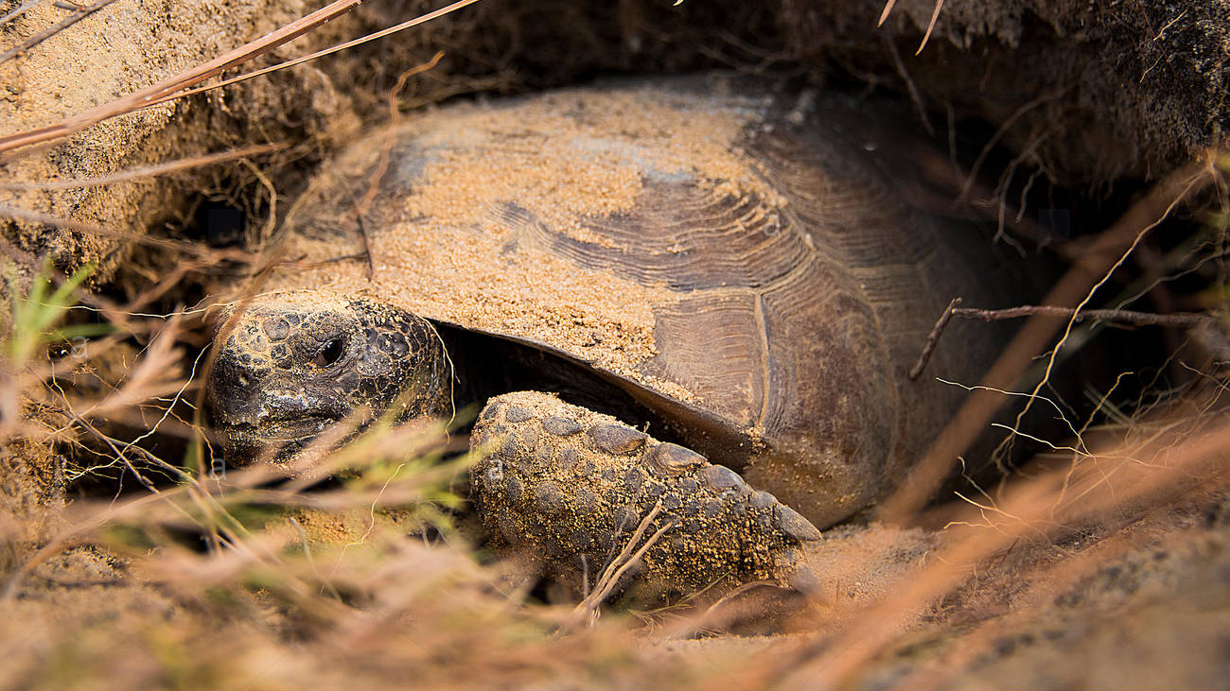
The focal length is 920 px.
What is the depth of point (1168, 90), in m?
0.234
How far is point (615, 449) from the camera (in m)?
0.215
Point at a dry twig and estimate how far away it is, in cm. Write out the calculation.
Location: (1053, 313)
Edges: (927, 335), (1216, 318)
Size in the image = √((1216 − 927)² + (335 − 318)²) = 289 px
True size ≈ 6.8 cm
Depth = focal length × true size / size in the image = 920 × 6.8 / 289 = 21.6 cm
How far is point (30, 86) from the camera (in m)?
0.205
